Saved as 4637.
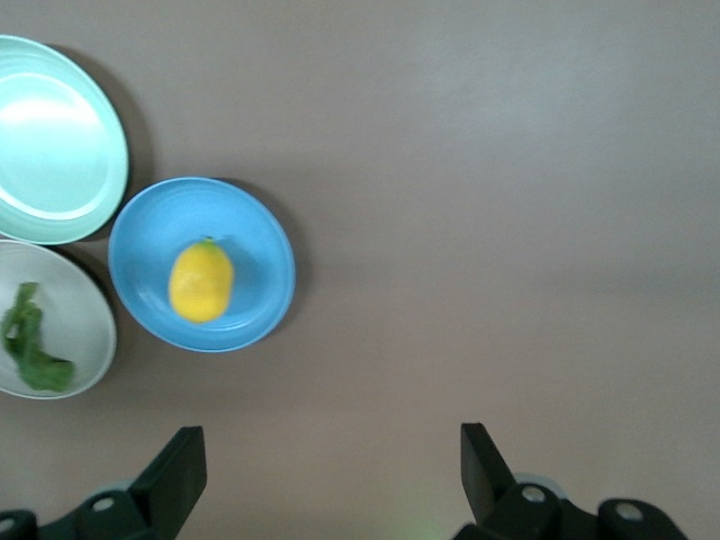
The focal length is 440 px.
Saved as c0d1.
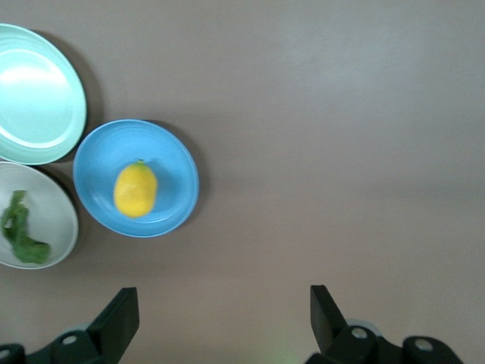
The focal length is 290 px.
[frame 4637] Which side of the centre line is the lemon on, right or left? left
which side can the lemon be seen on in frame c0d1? left
